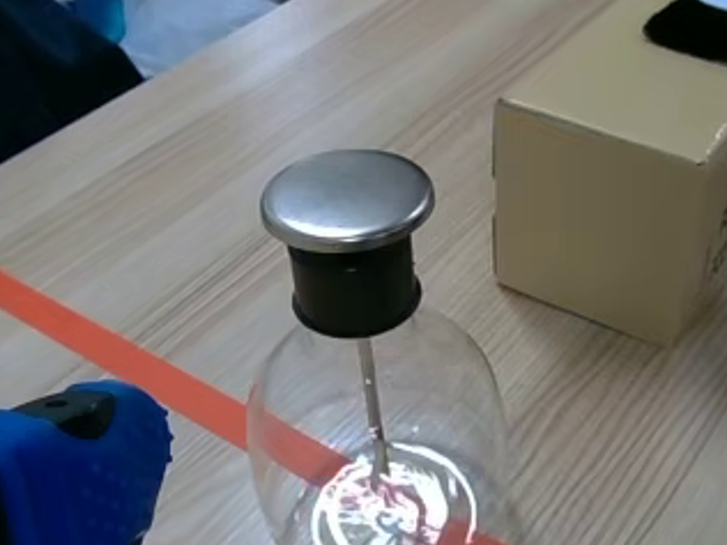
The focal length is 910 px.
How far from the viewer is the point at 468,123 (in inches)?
22.97

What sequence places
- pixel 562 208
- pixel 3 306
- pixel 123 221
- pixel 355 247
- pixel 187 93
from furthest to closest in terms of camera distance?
pixel 187 93 → pixel 123 221 → pixel 3 306 → pixel 562 208 → pixel 355 247

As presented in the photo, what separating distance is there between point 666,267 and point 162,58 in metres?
2.017

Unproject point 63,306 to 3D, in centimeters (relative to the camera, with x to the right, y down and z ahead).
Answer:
(-15.5, 1.9, 48.8)

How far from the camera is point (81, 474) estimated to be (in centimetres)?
9.6

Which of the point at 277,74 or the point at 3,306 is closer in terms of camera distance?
the point at 3,306

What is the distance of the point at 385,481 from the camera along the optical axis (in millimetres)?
294

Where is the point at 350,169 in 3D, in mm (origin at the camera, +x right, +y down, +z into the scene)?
(-3, -30, 271)

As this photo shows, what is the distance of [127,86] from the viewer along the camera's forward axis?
31.00 inches

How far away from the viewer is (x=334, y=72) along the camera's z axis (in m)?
0.654

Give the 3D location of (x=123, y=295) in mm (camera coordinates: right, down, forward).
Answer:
(-124, 13, 489)

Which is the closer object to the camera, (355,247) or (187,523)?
(355,247)

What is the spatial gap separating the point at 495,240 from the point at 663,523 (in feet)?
0.541

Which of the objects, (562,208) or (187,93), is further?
(187,93)

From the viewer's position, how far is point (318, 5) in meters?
0.742

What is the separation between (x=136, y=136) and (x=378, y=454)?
38.7 cm

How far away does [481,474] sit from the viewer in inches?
12.24

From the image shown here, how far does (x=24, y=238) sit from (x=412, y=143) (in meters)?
0.233

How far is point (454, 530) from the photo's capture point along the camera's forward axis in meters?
0.313

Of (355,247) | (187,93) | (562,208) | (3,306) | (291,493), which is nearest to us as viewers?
(355,247)

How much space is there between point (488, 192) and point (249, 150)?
15.8 centimetres

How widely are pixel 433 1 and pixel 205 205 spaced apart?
0.953 ft

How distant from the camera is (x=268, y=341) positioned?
447mm
